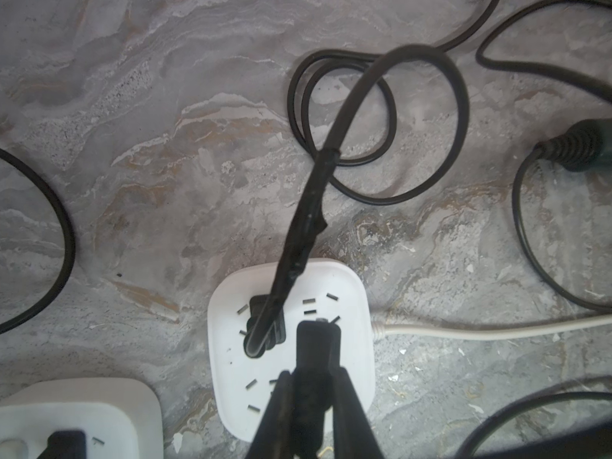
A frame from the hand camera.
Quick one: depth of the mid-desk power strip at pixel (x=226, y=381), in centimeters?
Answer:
It's about 15cm away.
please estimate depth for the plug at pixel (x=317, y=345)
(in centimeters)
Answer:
The depth is 10cm.
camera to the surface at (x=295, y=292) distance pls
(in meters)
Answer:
0.15m, roughly.
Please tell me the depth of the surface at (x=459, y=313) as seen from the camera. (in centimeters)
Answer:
18cm, roughly.
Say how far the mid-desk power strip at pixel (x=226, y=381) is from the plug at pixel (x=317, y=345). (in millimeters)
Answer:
The distance is about 77mm.
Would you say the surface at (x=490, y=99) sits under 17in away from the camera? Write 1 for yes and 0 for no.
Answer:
1
